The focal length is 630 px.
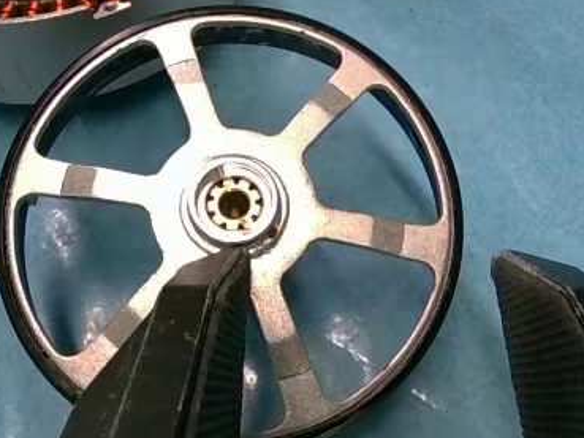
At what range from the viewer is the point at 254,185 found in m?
0.11

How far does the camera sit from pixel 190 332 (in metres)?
0.07

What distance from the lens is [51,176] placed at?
109mm

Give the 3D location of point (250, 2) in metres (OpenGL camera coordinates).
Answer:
(-0.012, 0.061, -0.175)

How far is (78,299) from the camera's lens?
12.8 centimetres

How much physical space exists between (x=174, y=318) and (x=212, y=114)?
0.165 ft

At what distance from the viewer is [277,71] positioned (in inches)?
6.31

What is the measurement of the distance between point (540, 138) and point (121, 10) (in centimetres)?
10.2

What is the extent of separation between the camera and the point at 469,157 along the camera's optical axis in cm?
14.7

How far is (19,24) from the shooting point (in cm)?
12.8

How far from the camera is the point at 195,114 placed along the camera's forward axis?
11.4cm

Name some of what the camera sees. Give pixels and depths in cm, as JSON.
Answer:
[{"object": "rotor", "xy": [318, 116], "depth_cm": 11.5}]

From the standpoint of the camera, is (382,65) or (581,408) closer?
(581,408)

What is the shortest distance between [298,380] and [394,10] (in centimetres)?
11.2

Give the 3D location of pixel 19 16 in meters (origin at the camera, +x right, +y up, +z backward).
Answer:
(-0.061, 0.045, -0.139)

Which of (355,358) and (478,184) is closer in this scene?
(355,358)

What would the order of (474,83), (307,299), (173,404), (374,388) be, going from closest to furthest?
1. (173,404)
2. (374,388)
3. (307,299)
4. (474,83)

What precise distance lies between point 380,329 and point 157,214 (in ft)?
0.16
